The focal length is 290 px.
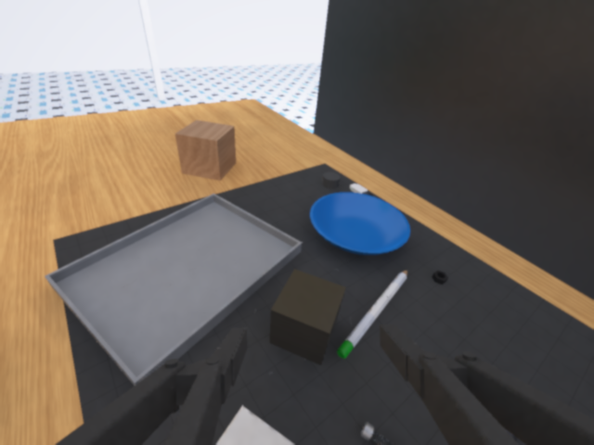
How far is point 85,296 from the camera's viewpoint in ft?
0.852

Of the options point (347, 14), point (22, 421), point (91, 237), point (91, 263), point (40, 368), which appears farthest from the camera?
point (347, 14)

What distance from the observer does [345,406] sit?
0.685 feet

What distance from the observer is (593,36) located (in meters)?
0.407

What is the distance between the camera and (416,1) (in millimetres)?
589

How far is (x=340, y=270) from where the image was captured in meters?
0.314

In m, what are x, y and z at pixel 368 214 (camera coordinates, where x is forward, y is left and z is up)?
(0.387, -0.095, 0.010)

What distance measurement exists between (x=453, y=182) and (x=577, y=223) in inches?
8.49

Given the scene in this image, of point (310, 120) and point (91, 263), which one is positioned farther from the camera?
point (310, 120)

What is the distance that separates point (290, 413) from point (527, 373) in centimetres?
19.6

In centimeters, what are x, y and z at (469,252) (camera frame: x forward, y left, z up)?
(35.4, -20.8, -3.6)

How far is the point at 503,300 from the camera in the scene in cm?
29.8

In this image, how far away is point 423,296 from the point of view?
11.60 inches

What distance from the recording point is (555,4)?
42.8 centimetres

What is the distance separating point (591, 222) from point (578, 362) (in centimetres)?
33.4

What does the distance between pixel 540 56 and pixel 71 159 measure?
748 mm

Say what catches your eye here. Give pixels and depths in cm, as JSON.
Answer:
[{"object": "USB stick", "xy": [359, 189], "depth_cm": 43.6}, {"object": "tray", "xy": [172, 281], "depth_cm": 28.0}, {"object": "nut", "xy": [440, 277], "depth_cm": 31.7}, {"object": "pencil", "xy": [370, 316], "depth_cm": 26.1}, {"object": "bowl", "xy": [359, 223], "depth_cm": 37.6}, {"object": "block", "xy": [206, 149], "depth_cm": 41.4}]
